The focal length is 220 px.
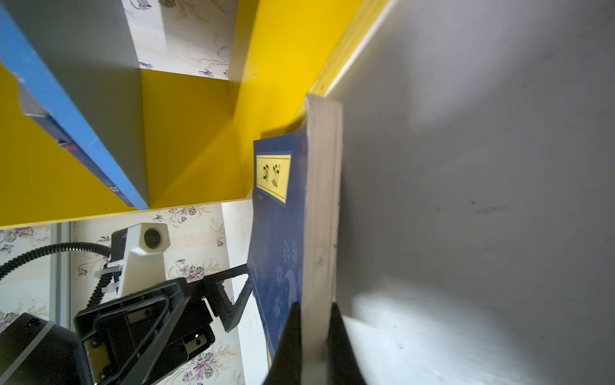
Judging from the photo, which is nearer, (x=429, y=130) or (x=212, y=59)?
(x=429, y=130)

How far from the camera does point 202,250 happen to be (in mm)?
705

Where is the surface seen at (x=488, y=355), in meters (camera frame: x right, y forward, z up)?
(0.062, 0.075, -0.054)

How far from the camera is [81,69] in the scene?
0.119 metres

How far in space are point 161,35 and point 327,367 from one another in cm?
46.1

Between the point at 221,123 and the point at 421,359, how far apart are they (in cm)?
35.3

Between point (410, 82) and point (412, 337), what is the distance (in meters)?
0.108

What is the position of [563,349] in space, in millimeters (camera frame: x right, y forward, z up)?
(69, 59, -41)

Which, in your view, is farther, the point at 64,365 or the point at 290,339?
the point at 64,365

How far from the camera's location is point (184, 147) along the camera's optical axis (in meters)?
0.302

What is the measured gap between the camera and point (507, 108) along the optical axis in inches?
2.50

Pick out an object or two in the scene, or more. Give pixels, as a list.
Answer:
- top navy book (279, 233)

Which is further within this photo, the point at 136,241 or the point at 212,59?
the point at 212,59

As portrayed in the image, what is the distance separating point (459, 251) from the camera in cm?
8.0

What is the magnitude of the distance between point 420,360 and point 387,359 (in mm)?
24

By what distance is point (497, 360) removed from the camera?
73 millimetres

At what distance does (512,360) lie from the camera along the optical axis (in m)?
0.069

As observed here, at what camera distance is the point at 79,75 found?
0.380 feet
